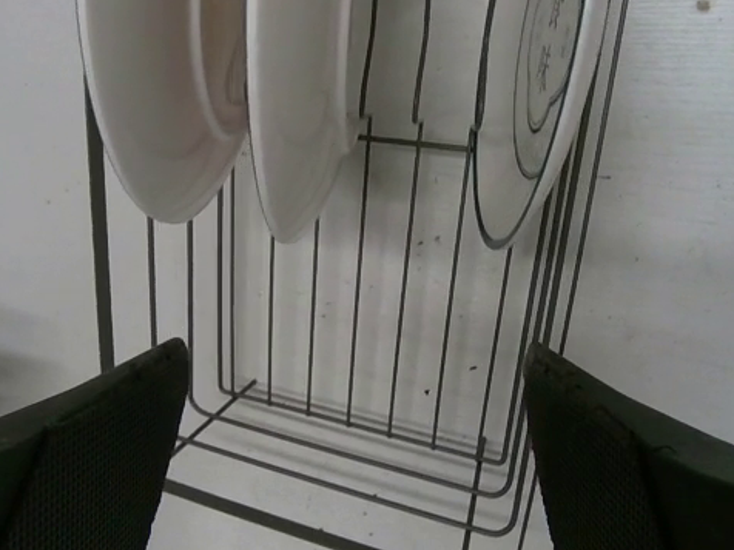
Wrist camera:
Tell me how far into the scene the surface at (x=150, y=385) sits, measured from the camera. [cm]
Maybe 12.6 centimetres.
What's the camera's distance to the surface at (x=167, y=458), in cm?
I'd say 13.7 centimetres.
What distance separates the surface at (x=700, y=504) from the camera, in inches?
The depth is 2.6 inches.
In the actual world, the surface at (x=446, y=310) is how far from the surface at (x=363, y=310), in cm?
Looks like 5.7 centimetres.
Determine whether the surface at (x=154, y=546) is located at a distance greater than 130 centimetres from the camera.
No.
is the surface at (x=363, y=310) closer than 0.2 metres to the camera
No.
